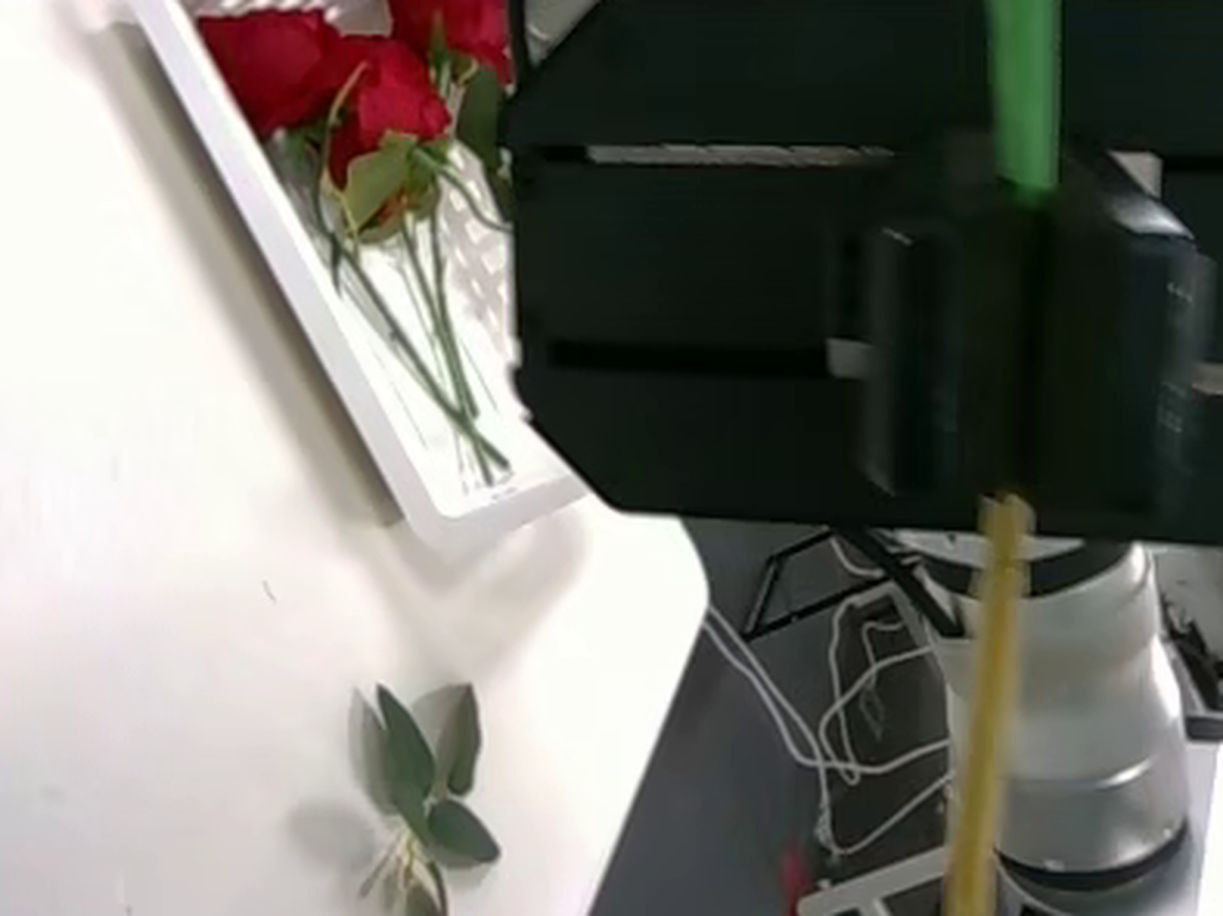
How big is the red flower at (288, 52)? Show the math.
Physical span: about 6.7 cm
Endpoints: (227, 85), (334, 29)
Span in the image = sqrt((334 - 227)^2 + (85 - 29)^2) = 121 px
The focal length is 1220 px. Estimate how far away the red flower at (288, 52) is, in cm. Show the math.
Distance from the camera = focal length * physical span / span in the image = 1220 * 6.7 / 121 = 67.6 cm
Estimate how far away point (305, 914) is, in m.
0.484
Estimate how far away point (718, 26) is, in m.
0.141
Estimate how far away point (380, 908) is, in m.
0.523
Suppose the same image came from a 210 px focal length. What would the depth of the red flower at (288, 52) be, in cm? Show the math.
Distance from the camera = focal length * physical span / span in the image = 210 * 6.7 / 121 = 11.6 cm
